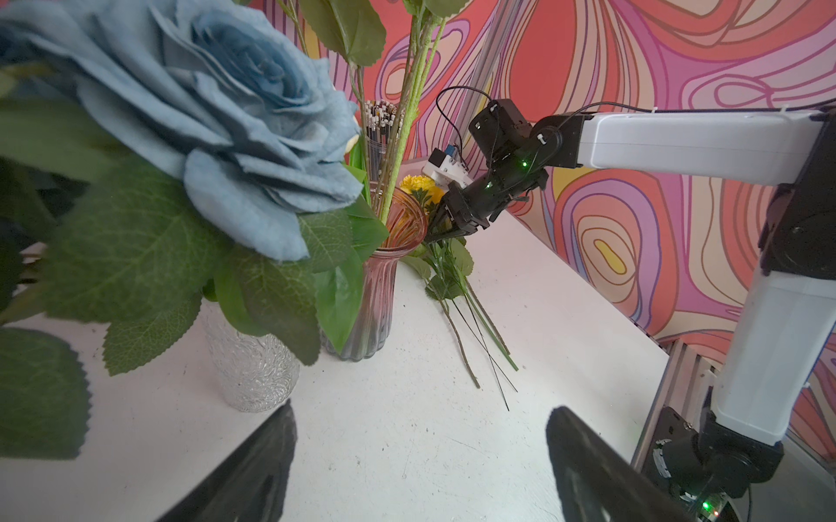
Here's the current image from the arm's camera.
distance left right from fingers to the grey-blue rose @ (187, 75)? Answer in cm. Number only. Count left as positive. +5.9
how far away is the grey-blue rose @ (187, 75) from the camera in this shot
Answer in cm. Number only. 7.4
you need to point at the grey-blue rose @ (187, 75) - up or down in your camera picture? up
